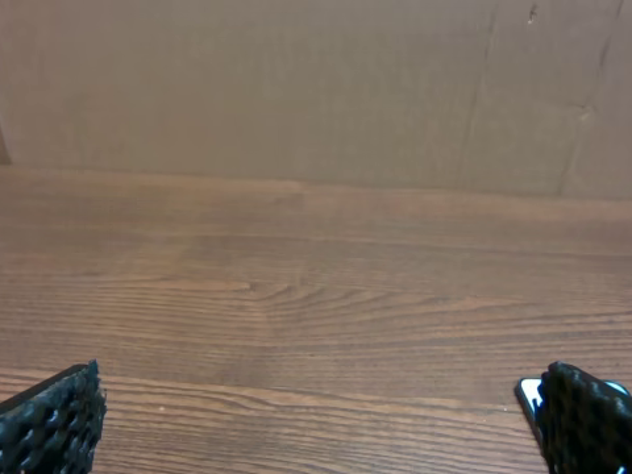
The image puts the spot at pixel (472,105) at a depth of 56.6 cm.
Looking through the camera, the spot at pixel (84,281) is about 39.8 cm away.
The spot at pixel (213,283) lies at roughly 40.1 cm from the camera.
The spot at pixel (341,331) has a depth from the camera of 35.3 cm.
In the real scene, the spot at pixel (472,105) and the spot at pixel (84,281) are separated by 50.4 cm, point to point.
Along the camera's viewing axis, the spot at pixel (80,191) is 56.7 cm out.
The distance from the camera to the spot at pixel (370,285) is 40.9 cm.
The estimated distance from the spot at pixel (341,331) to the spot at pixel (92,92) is 48.5 cm.
